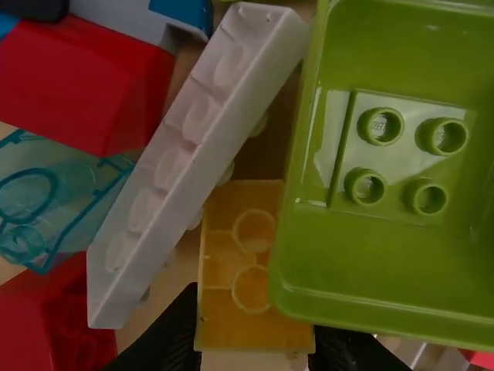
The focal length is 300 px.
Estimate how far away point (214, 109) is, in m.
0.069
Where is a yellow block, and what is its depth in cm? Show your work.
Location: (240, 332)
Endpoints: (254, 350), (259, 180)
Apparent size = sqrt((259 - 254)**2 + (350 - 180)**2) = 170 px
Physical size ~ 4.6 cm
Distance from the camera = focal length * physical size / apparent size = 300 * 4.6 / 170 = 8.1 cm
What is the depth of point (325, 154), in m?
0.075
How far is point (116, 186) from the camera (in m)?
0.088
